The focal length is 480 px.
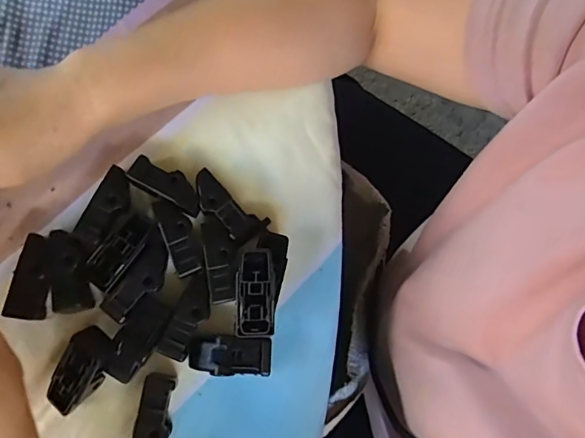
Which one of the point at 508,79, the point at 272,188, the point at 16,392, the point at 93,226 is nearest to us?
the point at 16,392

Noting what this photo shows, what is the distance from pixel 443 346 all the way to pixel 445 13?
0.680 feet

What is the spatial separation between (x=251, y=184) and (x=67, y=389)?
0.527ft

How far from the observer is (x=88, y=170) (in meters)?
0.32

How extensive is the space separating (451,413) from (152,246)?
0.630 ft

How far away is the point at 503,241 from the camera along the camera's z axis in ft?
0.91

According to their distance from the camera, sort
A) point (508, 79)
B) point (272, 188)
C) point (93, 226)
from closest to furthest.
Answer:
point (508, 79)
point (93, 226)
point (272, 188)

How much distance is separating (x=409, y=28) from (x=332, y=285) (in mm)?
173

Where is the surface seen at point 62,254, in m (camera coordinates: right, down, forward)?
(-0.137, 0.020, 0.287)

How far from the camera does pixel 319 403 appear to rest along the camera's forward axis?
30.8cm

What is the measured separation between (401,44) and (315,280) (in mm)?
163

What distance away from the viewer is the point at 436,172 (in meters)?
0.61

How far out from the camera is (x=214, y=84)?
0.31m

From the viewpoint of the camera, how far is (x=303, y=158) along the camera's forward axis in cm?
33.1

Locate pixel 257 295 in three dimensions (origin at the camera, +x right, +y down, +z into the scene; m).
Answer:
(-0.021, 0.043, 0.282)

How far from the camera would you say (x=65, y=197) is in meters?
0.31

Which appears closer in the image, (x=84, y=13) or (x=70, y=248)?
(x=70, y=248)

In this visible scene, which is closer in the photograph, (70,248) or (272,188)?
(70,248)

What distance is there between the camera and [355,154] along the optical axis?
23.55 inches

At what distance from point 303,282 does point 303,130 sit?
0.341ft

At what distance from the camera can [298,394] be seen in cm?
30.6

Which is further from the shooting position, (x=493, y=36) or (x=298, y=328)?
(x=298, y=328)

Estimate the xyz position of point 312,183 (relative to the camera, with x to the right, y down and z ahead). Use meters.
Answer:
(0.013, -0.025, 0.331)
